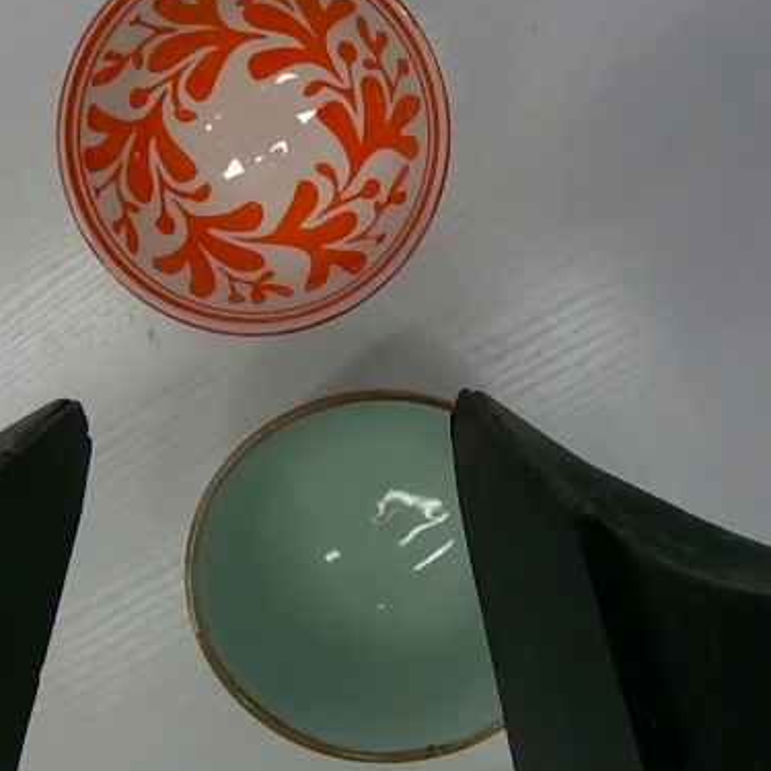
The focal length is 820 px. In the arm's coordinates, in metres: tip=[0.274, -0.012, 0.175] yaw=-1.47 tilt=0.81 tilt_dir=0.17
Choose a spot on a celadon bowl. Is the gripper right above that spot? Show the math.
Celadon bowl: at (332, 593)
Spot straight below the gripper: (315, 330)
Error right in the picture ≈ 0.006 m
Error up in the picture ≈ -0.091 m
Picture right, in the arm's axes = (cos(yaw), sin(yaw)) = (cos(-1.47), sin(-1.47)) = (0.101, -0.995)
Picture up, in the arm's axes = (-sin(yaw), cos(yaw)) = (0.995, 0.101)
Move = error right · picture right + error up · picture up = 0.006 · (0.101, -0.995) + (-0.091) · (0.995, 0.101) = (-0.090, -0.015) m
Goal = tip + move = (0.274, -0.012) + (-0.090, -0.015) = (0.184, -0.027) m
Length of the move = √((-0.090)² + (-0.015)²) = 0.091 m
Lined up (within 0.02 m)? 0.091 ≥ 0.02, so no
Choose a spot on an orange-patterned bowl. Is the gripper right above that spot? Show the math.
Orange-patterned bowl: at (255, 116)
Spot straight below the gripper: (315, 330)
Error right in the picture ≈ -0.019 m
Error up in the picture ≈ 0.074 m
Picture right, in the arm's axes = (cos(yaw), sin(yaw)) = (cos(-1.47), sin(-1.47)) = (0.101, -0.995)
Picture up, in the arm's axes = (-sin(yaw), cos(yaw)) = (0.995, 0.101)
Move = error right · picture right + error up · picture up = -0.019 · (0.101, -0.995) + 0.074 · (0.995, 0.101) = (0.072, 0.026) m
Goal = tip + move = (0.274, -0.012) + (0.072, 0.026) = (0.346, 0.014) m
Length of the move = √(0.072² + 0.026²) = 0.077 m
Lined up (within 0.02 m)? 0.077 ≥ 0.02, so no
